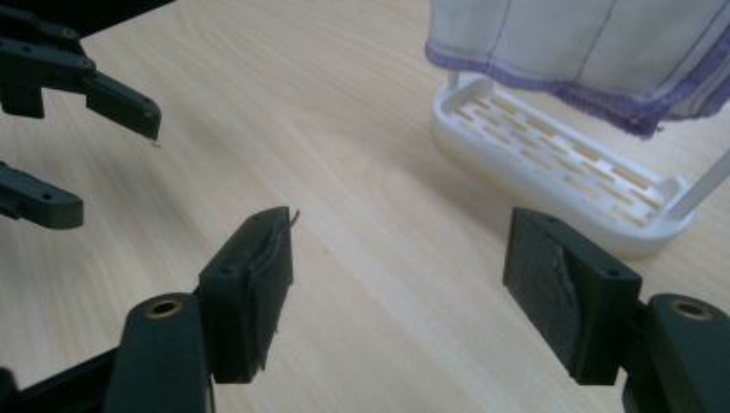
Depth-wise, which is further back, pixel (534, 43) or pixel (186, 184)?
Pixel (186, 184) is deeper.
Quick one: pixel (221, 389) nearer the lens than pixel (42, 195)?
No
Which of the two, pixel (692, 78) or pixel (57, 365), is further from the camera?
It would be pixel (57, 365).
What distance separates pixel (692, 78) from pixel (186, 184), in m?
My estimate is 0.284 m.
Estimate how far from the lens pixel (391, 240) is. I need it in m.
Its depth is about 0.229 m.
